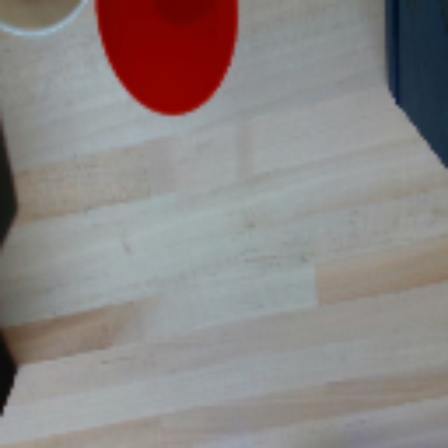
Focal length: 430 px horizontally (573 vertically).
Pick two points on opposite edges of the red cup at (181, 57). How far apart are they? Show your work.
Actual size ≈ 6.3 cm
Edges: (110, 57), (229, 57)
Size in the image = 229 - 110 = 119 px
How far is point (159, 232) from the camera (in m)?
0.356
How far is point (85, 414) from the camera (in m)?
0.428
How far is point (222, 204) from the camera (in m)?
0.349
